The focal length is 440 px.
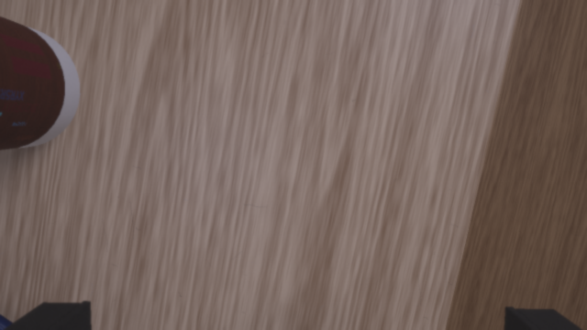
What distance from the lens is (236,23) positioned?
0.686 feet

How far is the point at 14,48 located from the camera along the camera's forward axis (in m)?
0.160

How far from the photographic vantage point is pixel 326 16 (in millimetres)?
210

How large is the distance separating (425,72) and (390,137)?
1.42 inches

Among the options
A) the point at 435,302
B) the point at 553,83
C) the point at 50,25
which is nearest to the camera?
the point at 50,25

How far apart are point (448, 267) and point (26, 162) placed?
0.709 ft

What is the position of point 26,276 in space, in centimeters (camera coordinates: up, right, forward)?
(-5.5, -13.3, 21.7)

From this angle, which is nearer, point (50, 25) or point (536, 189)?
point (50, 25)

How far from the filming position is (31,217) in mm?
215

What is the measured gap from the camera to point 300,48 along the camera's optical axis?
211mm

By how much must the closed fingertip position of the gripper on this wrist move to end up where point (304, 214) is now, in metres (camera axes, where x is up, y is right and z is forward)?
(0.018, 0.005, 0.103)

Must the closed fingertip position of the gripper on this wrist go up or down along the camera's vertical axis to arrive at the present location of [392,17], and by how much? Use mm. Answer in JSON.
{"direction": "up", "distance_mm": 114}

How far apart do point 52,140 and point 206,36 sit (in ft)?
0.295

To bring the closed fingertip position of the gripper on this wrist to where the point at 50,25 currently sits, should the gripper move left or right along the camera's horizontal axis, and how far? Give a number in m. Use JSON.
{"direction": "left", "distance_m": 0.115}

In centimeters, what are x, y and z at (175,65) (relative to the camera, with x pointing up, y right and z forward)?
(4.8, -5.6, 21.0)

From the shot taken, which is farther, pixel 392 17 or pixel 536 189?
pixel 536 189

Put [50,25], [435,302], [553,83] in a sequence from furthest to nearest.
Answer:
[553,83], [435,302], [50,25]

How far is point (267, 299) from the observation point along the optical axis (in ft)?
0.733

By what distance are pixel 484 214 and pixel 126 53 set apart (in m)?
0.852

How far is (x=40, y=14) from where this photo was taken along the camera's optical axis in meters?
0.205

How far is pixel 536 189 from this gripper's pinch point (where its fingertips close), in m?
0.926

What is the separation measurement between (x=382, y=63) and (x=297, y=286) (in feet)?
0.392

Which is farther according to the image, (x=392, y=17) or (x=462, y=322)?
(x=462, y=322)

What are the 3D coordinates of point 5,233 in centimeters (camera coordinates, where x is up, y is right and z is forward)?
(-3.4, -14.1, 21.5)

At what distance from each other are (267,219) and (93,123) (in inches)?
3.80

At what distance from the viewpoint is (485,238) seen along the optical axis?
90.5 cm

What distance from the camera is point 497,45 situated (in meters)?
0.215
